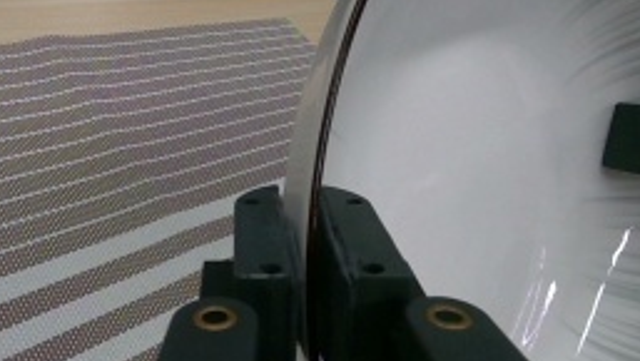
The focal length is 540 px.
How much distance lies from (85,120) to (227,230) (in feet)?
0.339

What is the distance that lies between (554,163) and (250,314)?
158 millimetres

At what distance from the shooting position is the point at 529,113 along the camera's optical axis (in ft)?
0.630

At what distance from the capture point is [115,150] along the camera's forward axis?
290 mm

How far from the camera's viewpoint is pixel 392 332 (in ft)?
0.249

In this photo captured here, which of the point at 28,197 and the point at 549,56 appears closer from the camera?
the point at 549,56

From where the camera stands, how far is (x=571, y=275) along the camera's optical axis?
19.6 cm

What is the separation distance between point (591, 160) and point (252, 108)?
22.4 centimetres

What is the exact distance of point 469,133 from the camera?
0.584ft

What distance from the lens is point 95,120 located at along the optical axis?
0.979 ft

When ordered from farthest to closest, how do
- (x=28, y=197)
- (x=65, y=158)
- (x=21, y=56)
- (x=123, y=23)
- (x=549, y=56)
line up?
(x=123, y=23)
(x=21, y=56)
(x=65, y=158)
(x=28, y=197)
(x=549, y=56)

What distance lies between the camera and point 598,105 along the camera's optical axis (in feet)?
0.658

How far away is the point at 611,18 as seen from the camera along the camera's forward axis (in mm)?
188

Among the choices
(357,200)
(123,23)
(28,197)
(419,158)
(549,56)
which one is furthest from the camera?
(123,23)

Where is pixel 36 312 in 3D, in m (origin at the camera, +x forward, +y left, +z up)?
(0.209, 0.117, -0.055)

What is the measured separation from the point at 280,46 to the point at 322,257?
37.8 centimetres

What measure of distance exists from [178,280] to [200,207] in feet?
0.164

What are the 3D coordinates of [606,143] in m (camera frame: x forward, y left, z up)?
(0.203, -0.100, 0.013)

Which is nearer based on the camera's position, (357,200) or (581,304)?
(357,200)

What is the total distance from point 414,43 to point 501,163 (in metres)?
0.058

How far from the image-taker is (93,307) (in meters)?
0.222

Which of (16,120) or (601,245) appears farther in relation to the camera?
(16,120)

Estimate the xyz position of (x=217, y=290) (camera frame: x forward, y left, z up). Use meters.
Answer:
(0.084, 0.016, -0.017)
